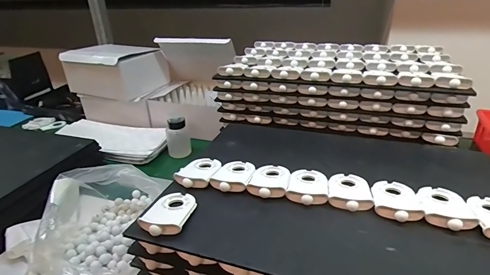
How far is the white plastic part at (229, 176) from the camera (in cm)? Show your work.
Opposite edges: (211, 176), (251, 176)
Physical size ≈ 6.3 cm
Apparent size = 251 - 211 = 40 px
Focal length ≈ 320 px
Depth = focal length · physical size / apparent size = 320 · 6.3 / 40 = 50.4 cm
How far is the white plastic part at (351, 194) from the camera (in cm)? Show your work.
Opposite edges: (328, 198), (372, 198)
Physical size ≈ 6.5 cm
Apparent size = 372 - 328 = 44 px
Depth = focal length · physical size / apparent size = 320 · 6.5 / 44 = 47.3 cm
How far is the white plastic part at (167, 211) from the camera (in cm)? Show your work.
Opposite edges: (150, 234), (192, 195)
Physical size ≈ 7.7 cm
Apparent size = √((192 - 150)² + (234 - 195)²) = 57 px
Depth = focal length · physical size / apparent size = 320 · 7.7 / 57 = 43.2 cm
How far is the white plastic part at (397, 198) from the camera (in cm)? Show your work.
Opposite edges: (372, 194), (423, 209)
Physical size ≈ 7.5 cm
Apparent size = √((423 - 372)² + (209 - 194)²) = 53 px
Depth = focal length · physical size / apparent size = 320 · 7.5 / 53 = 45.3 cm
